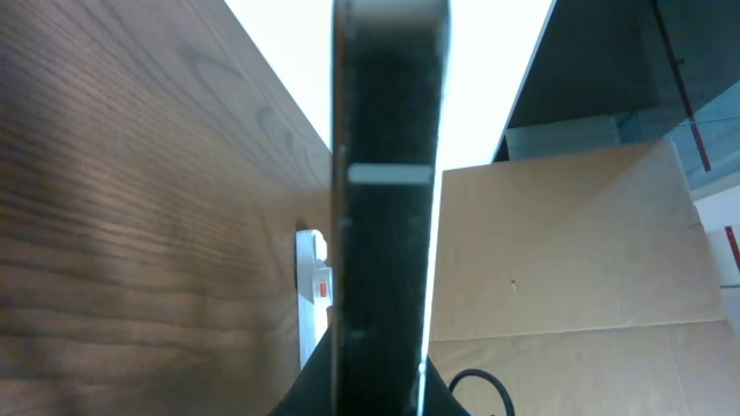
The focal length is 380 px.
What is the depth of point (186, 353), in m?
0.273
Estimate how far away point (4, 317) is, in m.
0.159
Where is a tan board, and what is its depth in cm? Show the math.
Location: (574, 252)
Endpoints: (565, 156), (578, 329)
Apparent span = sqrt((578 - 565)^2 + (329 - 156)^2) = 173 px
True span: about 40.0 cm
Depth = focal length * true span / apparent span = 380 * 40.0 / 173 = 87.9 cm
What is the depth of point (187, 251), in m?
0.287
